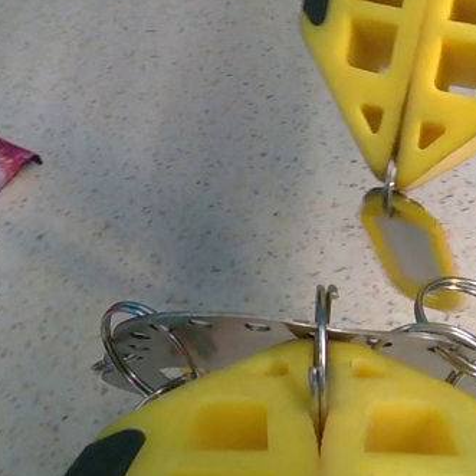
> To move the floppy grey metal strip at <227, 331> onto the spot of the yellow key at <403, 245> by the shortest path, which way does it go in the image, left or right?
right
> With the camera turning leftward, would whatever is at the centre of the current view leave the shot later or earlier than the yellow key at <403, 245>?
later
